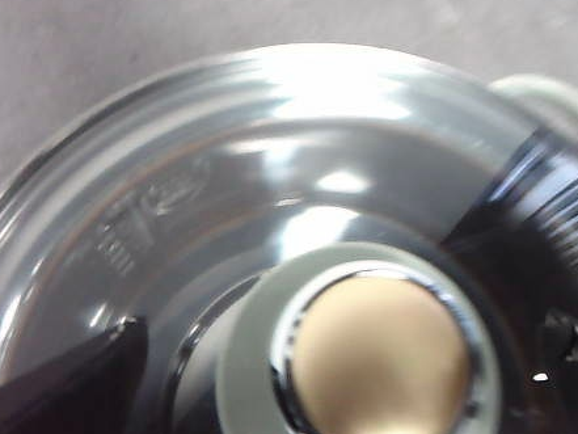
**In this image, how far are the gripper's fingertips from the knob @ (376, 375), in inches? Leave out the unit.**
0.5

